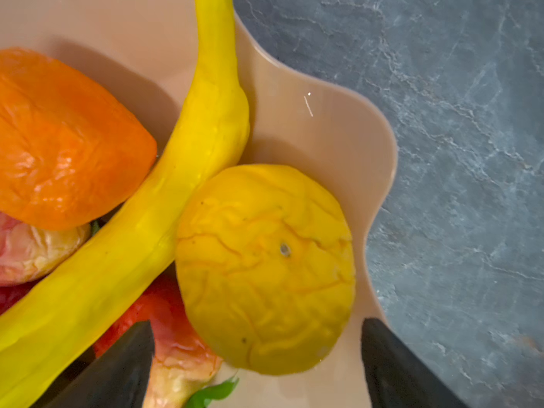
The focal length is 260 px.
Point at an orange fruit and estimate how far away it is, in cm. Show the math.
Position in the image: (44, 140)
Endpoints: (2, 212), (87, 77)
Apparent size = √((87 − 2)² + (212 − 77)²) = 160 px
Physical size ≈ 5.1 cm
Distance from the camera = focal length × physical size / apparent size = 260 × 5.1 / 160 = 8.3 cm
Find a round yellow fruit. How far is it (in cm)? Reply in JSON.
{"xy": [265, 269], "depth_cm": 8.7}
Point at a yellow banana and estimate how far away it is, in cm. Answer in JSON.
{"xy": [157, 217], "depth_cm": 10.4}
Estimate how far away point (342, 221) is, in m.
0.102
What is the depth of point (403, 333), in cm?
18.0
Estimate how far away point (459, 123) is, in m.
0.164
